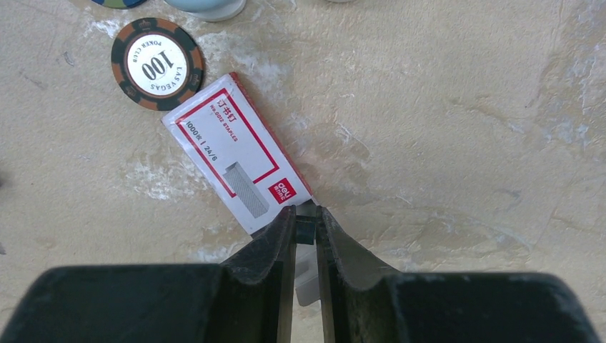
Need depth of the surface at 210,148 from the camera.
Options: 0.138m | 0.041m | 0.061m | 0.092m
-> 0.138m
camera-to-surface at 108,253 minus camera-to-surface at 98,106?
Options: 0.034m | 0.023m
-> 0.023m
Which of the surface at 256,45 and the surface at 472,241 is the camera farther from?
Options: the surface at 472,241 | the surface at 256,45
-> the surface at 472,241
If I drew a straight line from the surface at 256,45 to the surface at 210,148, how long would it be?
Options: 0.026m | 0.051m
-> 0.051m
